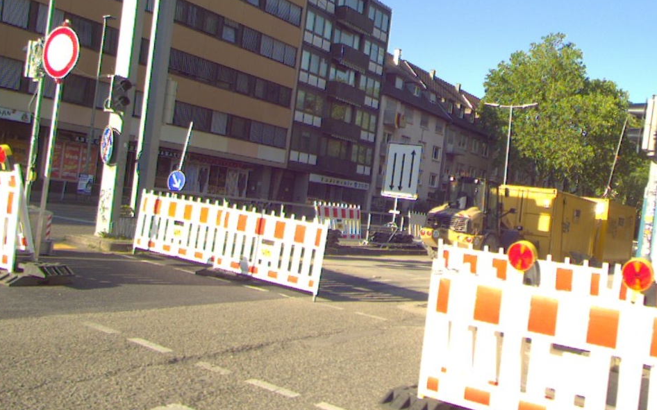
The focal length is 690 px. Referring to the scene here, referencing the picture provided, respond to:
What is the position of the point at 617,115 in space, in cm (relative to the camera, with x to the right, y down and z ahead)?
(3057, -911, 6942)

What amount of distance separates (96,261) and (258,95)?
37123 millimetres

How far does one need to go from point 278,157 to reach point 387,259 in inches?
1234

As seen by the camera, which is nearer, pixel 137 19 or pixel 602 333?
pixel 602 333

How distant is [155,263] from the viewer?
1157cm

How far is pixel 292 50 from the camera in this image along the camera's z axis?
4887 cm

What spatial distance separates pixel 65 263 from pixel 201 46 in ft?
110

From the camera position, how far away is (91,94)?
121ft

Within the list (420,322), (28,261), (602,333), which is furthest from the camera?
(28,261)

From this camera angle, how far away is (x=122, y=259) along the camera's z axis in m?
11.5

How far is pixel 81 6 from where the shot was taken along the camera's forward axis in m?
35.6

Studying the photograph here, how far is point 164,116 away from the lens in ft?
44.8

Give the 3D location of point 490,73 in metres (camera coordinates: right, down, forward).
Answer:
(17.40, -13.60, 71.80)

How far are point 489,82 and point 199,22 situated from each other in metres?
37.8

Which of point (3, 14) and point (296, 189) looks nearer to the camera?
point (3, 14)

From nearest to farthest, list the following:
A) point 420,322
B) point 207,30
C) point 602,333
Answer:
1. point 602,333
2. point 420,322
3. point 207,30

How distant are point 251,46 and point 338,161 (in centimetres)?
1165

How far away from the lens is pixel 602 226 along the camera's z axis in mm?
29163

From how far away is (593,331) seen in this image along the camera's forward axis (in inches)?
172

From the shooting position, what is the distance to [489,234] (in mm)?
19171

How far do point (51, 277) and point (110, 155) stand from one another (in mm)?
4679

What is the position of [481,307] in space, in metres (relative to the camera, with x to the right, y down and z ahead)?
(1.10, 0.70, 4.80)

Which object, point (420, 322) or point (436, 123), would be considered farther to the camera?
point (436, 123)
